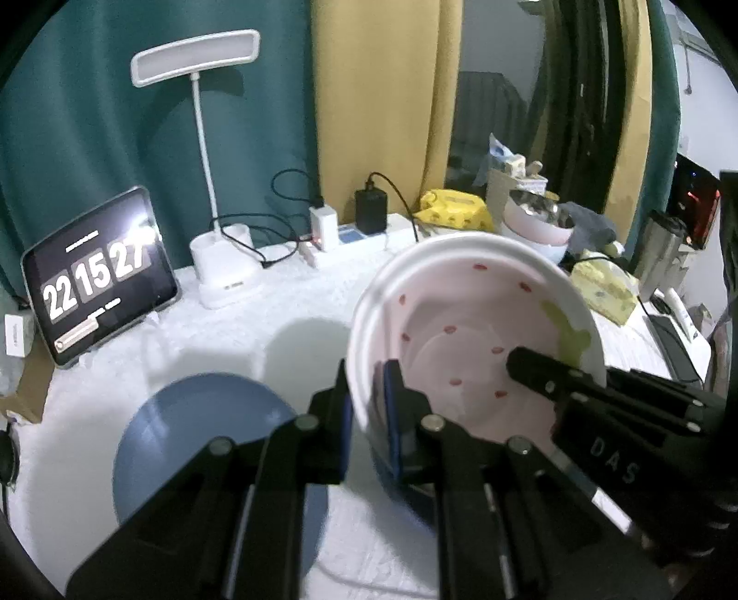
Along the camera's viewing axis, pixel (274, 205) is 0.416 m out.
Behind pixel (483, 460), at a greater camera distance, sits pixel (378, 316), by 0.055 m.
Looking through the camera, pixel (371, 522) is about 0.162 m away.
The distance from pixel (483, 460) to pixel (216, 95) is 0.430 m.
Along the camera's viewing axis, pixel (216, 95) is 0.259 m out.
